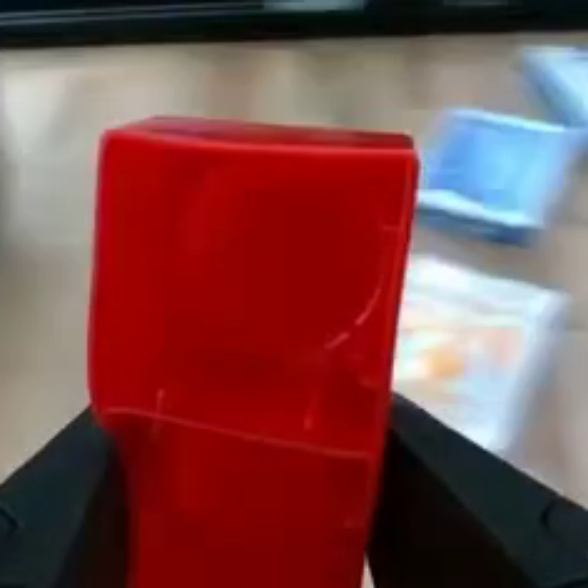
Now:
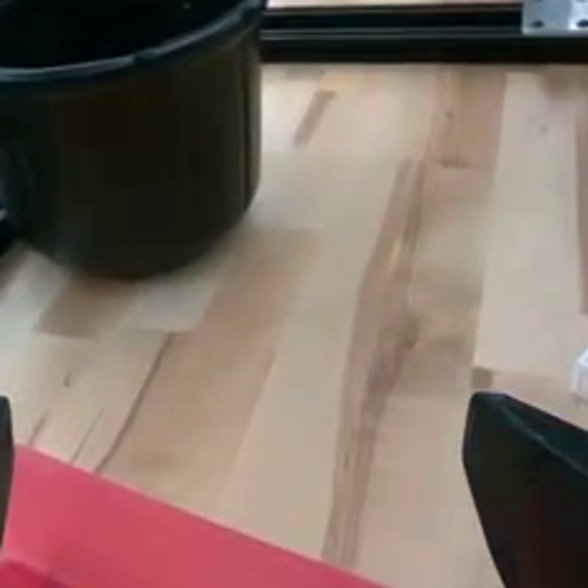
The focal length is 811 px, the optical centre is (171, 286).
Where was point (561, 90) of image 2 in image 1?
[324, 68]
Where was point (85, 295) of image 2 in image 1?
out of view
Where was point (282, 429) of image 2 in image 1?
hidden
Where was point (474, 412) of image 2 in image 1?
on the gripper
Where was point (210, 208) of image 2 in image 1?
out of view
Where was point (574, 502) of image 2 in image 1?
on the gripper
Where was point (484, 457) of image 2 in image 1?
on the gripper
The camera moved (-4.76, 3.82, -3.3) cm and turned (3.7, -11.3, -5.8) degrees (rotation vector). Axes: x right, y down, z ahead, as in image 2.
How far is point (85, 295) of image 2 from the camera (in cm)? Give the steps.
Match in image 1: out of view, so can't triangulate
Estimated depth ≈ 44.2 cm
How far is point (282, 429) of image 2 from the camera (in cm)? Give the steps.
Match in image 1: hidden, so can't triangulate
Estimated depth ≈ 34.5 cm
